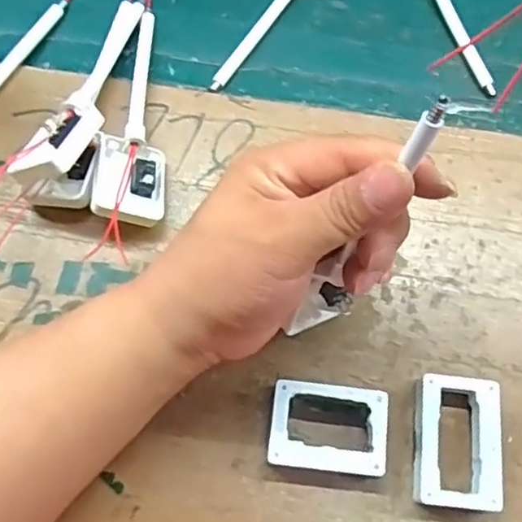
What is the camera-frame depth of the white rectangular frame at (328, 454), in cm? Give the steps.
Edges: (270, 422), (387, 435)
Real size parallel to the image plane ≈ 5.9 cm
Size in pixels = √((387 - 270)² + (435 - 422)²) = 118 px
Focal length ≈ 620 px
Depth = focal length × real size / size in pixels = 620 × 5.9 / 118 = 31.0 cm
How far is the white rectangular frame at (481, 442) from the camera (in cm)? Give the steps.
Edges: (459, 376), (459, 509)
Real size parallel to the image plane ≈ 6.7 cm
Size in pixels = 509 - 376 = 133 px
Depth = focal length × real size / size in pixels = 620 × 6.7 / 133 = 31.2 cm
